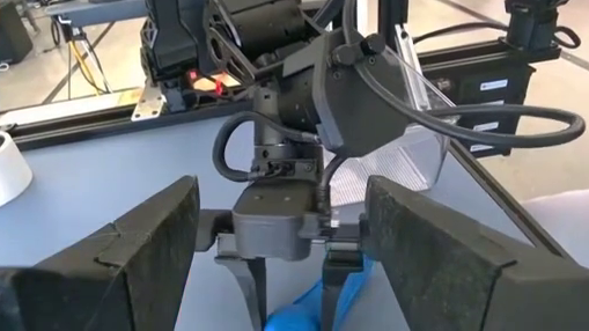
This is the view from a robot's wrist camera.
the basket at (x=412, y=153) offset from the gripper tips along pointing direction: 25.2 cm
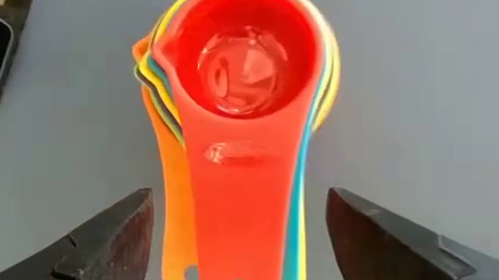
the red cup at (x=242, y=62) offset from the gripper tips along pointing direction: 7.2 cm
